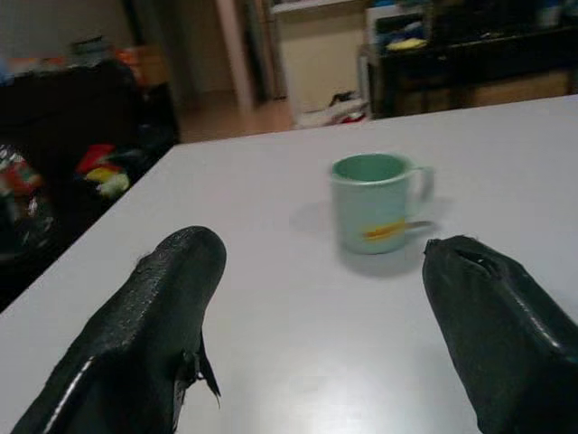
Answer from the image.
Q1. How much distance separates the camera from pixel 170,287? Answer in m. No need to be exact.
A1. 0.07

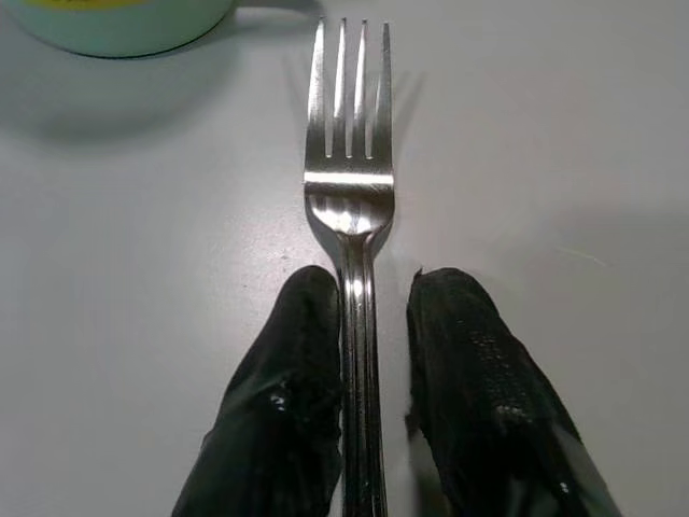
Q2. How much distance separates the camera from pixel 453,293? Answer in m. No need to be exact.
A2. 0.08

